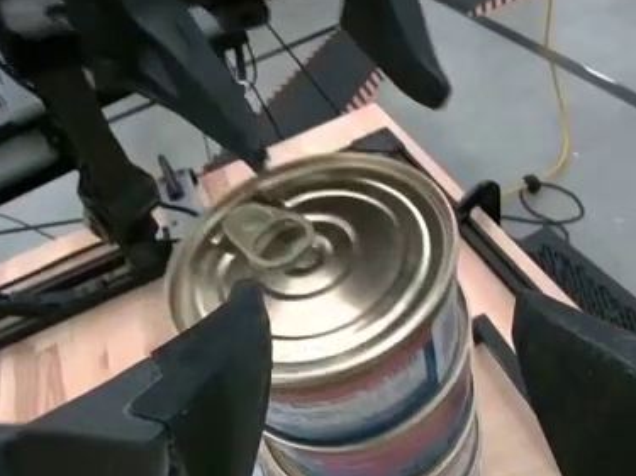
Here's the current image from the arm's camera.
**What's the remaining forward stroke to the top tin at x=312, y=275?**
41mm.

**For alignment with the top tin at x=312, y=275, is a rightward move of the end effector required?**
Nope.

